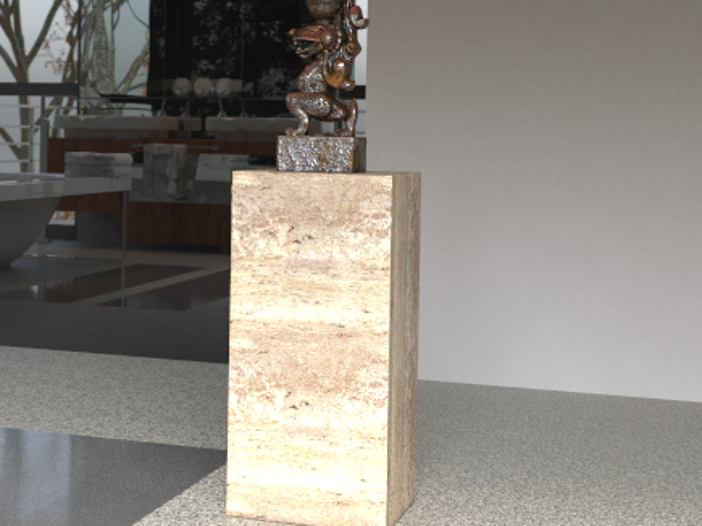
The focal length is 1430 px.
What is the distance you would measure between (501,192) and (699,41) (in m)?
0.74

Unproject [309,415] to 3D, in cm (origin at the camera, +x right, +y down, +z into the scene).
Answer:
(-9, 30, 288)

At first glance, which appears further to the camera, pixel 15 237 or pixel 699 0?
pixel 15 237

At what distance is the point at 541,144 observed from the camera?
14.7ft

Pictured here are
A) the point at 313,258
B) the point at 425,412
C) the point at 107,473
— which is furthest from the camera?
the point at 425,412

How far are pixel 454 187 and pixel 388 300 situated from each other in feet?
5.90

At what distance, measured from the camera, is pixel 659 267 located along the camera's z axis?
445 centimetres

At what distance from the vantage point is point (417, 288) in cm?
308

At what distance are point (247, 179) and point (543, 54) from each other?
1851 mm

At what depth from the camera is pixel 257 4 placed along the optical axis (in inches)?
184

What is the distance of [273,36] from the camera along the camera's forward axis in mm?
4669

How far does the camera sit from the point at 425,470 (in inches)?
135

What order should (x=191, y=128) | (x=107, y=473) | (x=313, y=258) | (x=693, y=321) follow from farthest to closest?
(x=191, y=128) → (x=693, y=321) → (x=107, y=473) → (x=313, y=258)

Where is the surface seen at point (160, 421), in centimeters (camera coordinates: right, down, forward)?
(-51, 42, 383)

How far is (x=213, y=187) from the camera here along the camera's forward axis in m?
4.76

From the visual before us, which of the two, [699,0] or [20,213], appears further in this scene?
[20,213]

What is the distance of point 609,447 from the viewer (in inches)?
148

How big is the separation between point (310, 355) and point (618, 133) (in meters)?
1.89

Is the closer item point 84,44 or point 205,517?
point 205,517

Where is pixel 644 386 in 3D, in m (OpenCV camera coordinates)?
(0.87, 0.36, 4.49)

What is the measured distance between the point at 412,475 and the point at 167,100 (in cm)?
208

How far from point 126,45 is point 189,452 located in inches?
71.2

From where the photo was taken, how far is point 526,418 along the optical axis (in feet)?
13.4
